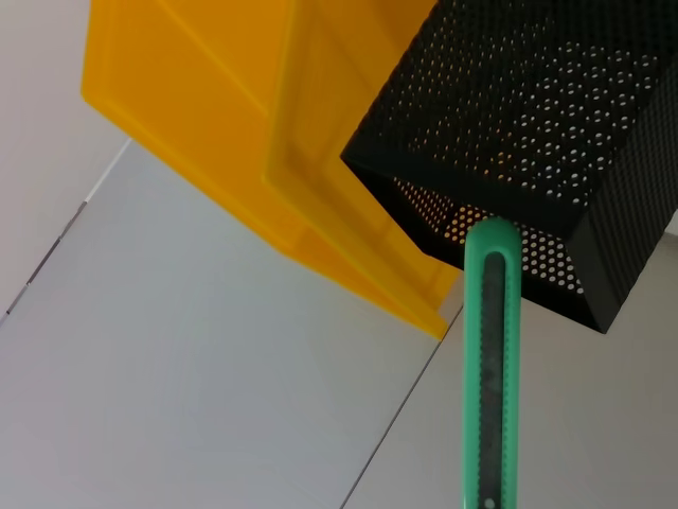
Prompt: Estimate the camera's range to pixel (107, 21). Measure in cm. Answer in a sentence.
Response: The distance between the lens and pixel (107, 21) is 30 cm.

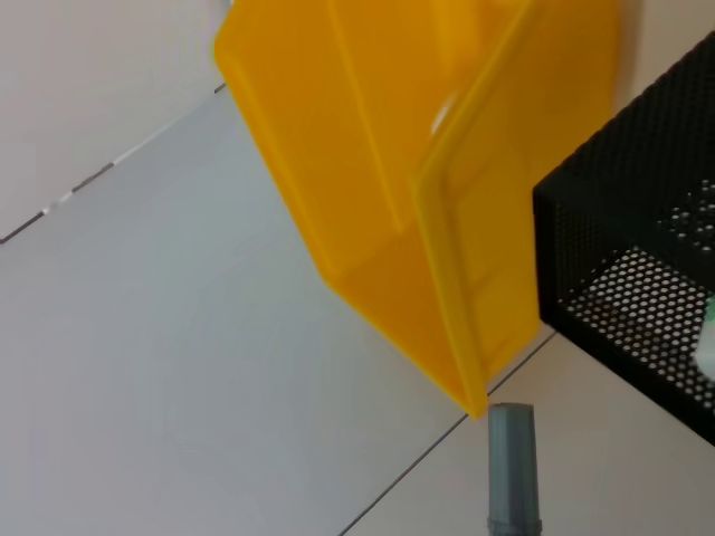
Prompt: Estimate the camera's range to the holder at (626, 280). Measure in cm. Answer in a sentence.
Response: The distance between the lens and the holder at (626, 280) is 24 cm.

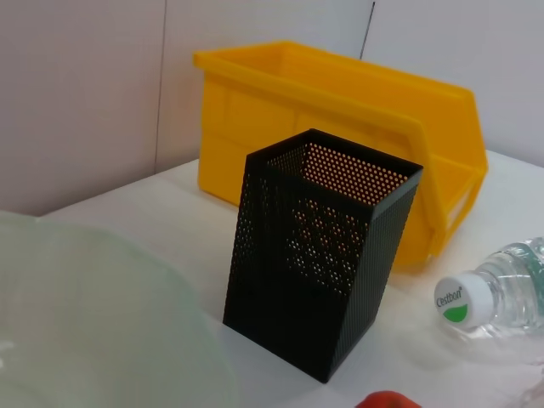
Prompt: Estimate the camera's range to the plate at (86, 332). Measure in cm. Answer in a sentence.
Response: The distance between the lens and the plate at (86, 332) is 25 cm.

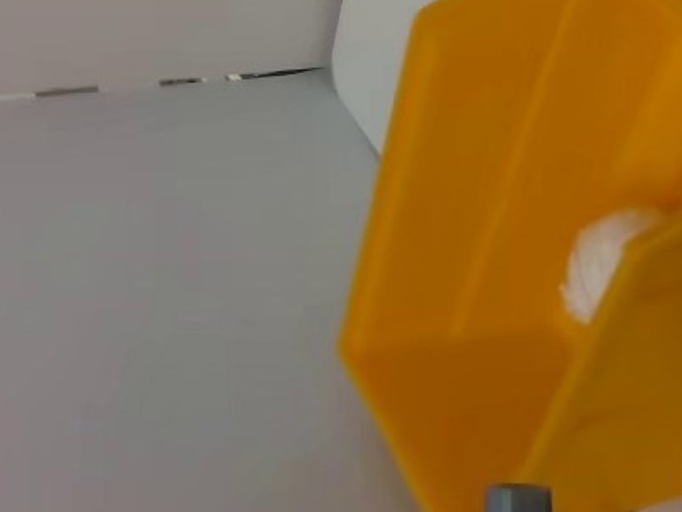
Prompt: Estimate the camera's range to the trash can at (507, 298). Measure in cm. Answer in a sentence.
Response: The distance between the lens and the trash can at (507, 298) is 51 cm.

